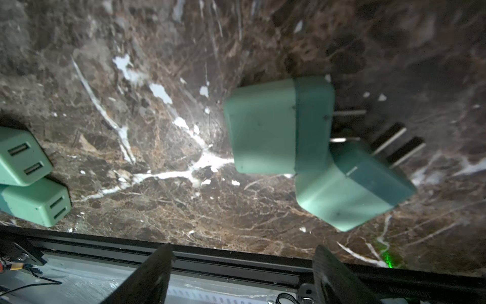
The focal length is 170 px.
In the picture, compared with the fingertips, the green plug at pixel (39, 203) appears higher.
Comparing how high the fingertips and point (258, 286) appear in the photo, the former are higher.
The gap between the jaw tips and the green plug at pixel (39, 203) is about 188 mm.
